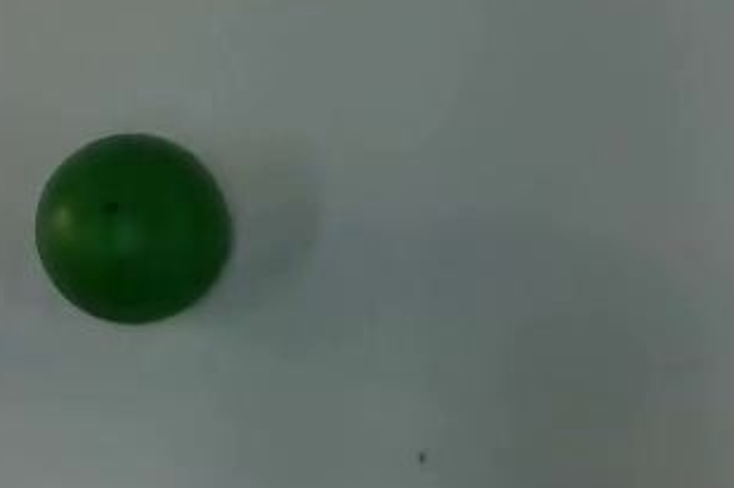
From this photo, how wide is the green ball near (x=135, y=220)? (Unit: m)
Something like 0.043 m.
